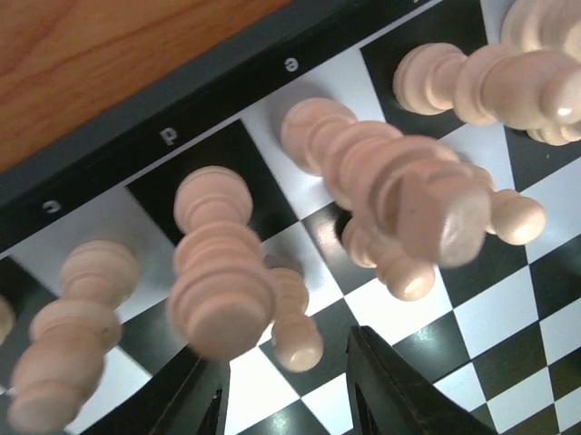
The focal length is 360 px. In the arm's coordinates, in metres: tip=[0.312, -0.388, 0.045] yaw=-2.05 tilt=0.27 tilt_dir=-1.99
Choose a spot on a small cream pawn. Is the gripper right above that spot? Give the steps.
Small cream pawn: at (296, 328)
Where the gripper would land: (289, 347)
Error right in the picture: about -0.001 m
Error up in the picture: about 0.013 m
Picture right, in the arm's axes = (cos(yaw), sin(yaw)) = (cos(-2.05), sin(-2.05)) = (-0.461, -0.887)
Picture up, in the arm's axes = (-sin(yaw), cos(yaw)) = (0.887, -0.461)
Move = error right * picture right + error up * picture up = -0.001 * (-0.461, -0.887) + 0.013 * (0.887, -0.461) = (0.012, -0.005) m
New position = tip + move = (0.312, -0.388) + (0.012, -0.005) = (0.324, -0.393) m
Length of the move = sqrt(0.012^2 + (-0.005)^2) = 0.013 m
Lined up (within 0.02 m)? 0.013 < 0.02, so yes
